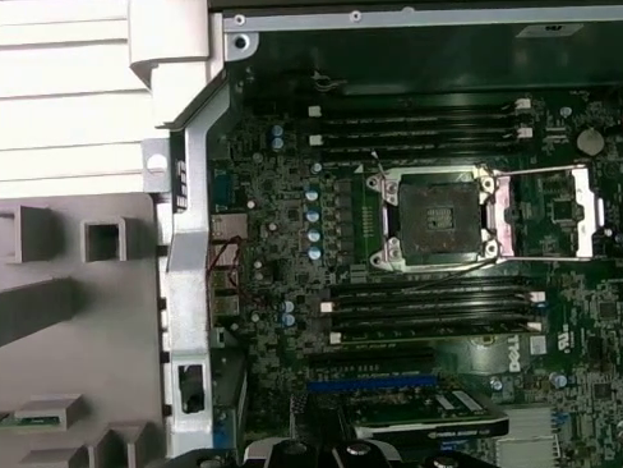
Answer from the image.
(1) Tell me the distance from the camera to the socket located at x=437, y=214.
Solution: About 36.9cm from the camera.
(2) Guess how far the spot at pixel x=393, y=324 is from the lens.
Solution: 36.7cm.
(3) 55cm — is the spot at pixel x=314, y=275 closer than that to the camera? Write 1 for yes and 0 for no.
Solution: 1
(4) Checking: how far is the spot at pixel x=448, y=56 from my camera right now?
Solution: I'd estimate 27.5cm.
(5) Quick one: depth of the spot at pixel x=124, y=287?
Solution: Approximately 36.8cm.
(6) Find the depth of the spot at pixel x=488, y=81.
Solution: The depth is 34.6cm.
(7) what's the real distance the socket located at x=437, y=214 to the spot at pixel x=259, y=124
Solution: Straight line: 14.3cm.
